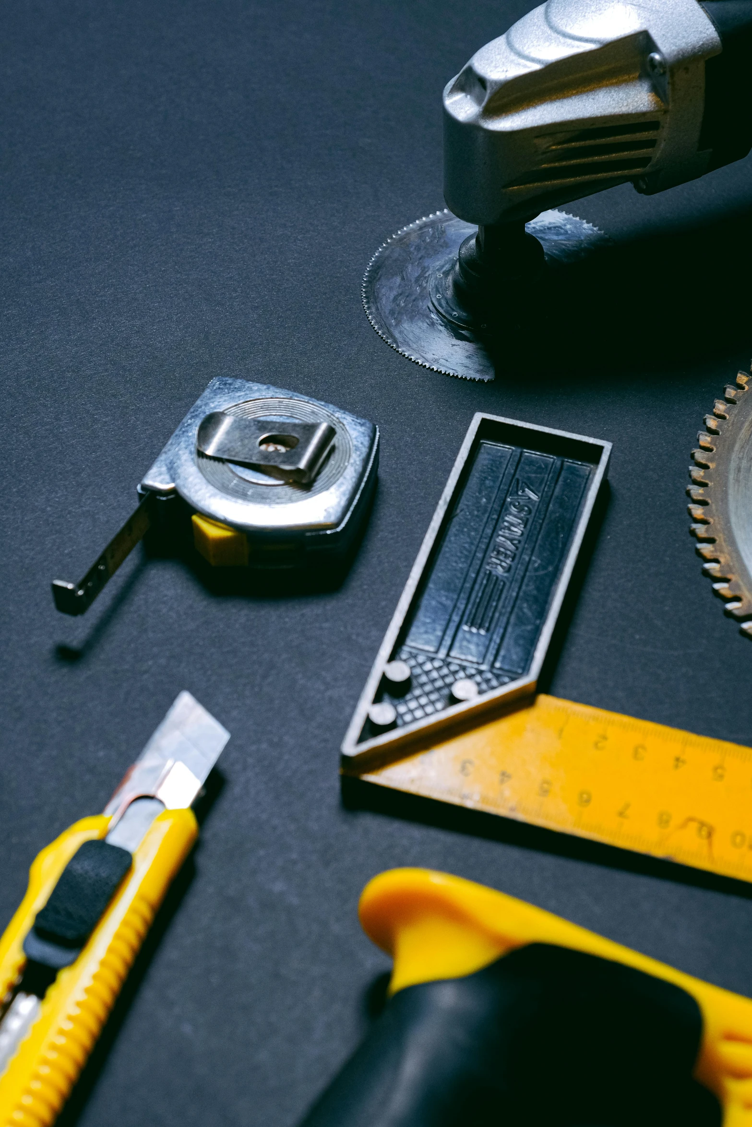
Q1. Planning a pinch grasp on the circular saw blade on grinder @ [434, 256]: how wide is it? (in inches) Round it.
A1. 3 in.

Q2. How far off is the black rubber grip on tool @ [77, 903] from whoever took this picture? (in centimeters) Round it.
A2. 38 cm.

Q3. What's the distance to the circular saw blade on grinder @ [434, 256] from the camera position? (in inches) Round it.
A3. 21 in.

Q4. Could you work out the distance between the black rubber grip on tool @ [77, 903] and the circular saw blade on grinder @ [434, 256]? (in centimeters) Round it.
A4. 26 cm.

